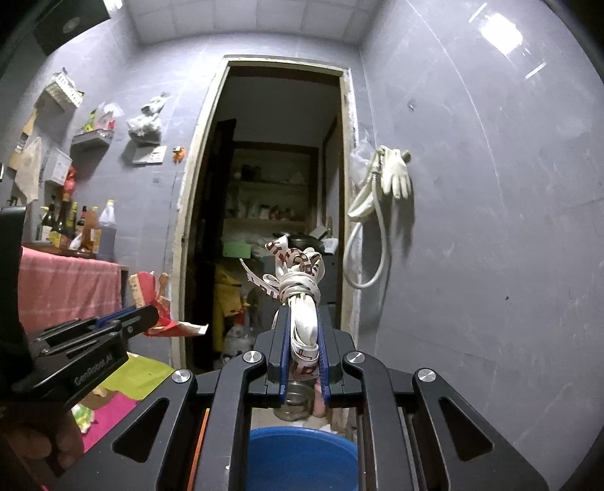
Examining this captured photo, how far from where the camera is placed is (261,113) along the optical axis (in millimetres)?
1736

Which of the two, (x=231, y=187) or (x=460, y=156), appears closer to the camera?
(x=460, y=156)

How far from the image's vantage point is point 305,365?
4.13 inches

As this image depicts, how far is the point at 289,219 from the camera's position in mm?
2219

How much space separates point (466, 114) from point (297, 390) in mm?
1344

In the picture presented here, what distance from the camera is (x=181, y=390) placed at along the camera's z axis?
0.188 ft

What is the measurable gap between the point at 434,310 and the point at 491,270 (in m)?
0.229

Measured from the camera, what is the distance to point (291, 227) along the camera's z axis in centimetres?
221.4

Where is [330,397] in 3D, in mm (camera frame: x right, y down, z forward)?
(10, 48, 64)

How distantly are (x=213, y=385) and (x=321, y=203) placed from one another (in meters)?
2.135

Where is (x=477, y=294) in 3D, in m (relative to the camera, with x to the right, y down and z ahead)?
(0.411, 0.098, 0.415)

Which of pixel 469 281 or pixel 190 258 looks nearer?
pixel 469 281

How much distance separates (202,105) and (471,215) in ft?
3.854

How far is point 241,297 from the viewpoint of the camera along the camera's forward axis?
1.821 m

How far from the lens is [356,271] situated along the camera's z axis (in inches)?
36.11

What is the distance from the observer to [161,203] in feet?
2.705

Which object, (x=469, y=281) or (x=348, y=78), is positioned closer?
(x=469, y=281)

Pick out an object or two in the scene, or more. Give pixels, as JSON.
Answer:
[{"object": "glass jar", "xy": [298, 404]}, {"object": "blue bucket", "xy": [302, 457]}]
